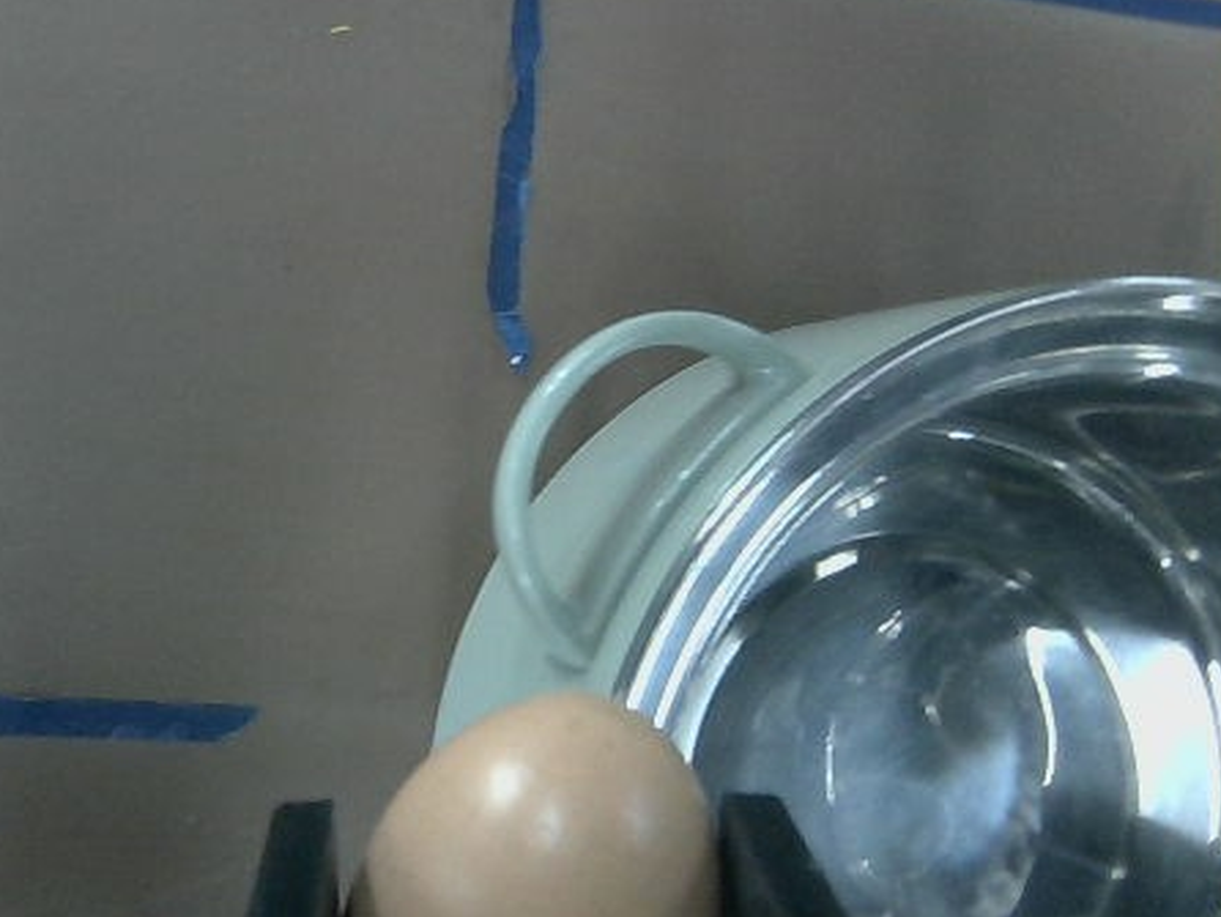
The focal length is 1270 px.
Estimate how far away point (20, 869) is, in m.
0.320
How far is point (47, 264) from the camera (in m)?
0.331
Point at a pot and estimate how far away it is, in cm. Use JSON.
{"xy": [940, 570], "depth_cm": 32.0}
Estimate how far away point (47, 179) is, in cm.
33.3
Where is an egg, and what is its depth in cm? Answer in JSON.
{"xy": [532, 910], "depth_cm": 14.0}
